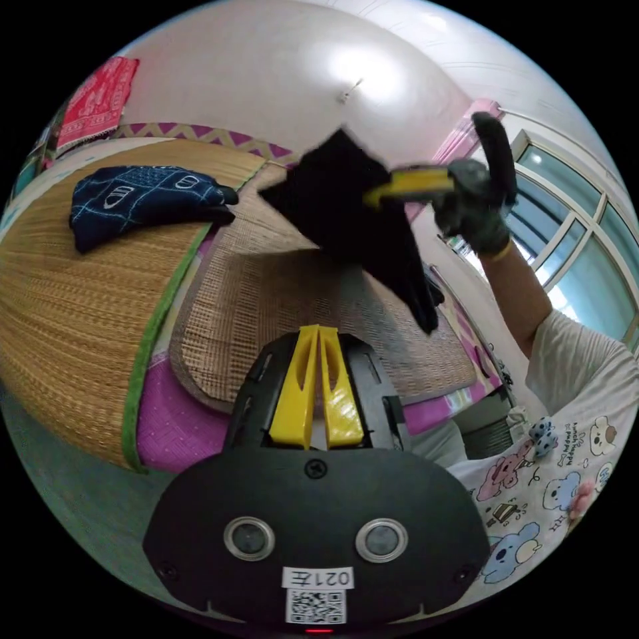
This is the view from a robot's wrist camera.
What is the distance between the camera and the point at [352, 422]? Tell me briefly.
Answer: The point at [352, 422] is at a depth of 6.6 cm.
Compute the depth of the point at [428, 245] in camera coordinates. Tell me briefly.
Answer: From the lens, the point at [428, 245] is about 166.0 cm away.
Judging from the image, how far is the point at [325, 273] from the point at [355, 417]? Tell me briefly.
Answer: Measured in 3D, the distance from the point at [325, 273] to the point at [355, 417] is 43.0 cm.
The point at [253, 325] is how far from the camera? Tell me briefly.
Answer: In this image, the depth of the point at [253, 325] is roughly 26.7 cm.
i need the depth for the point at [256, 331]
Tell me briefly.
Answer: Seen from the camera, the point at [256, 331] lies at a depth of 26.5 cm.
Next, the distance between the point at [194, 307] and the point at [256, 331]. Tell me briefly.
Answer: The real-world distance between the point at [194, 307] and the point at [256, 331] is approximately 9.9 cm.
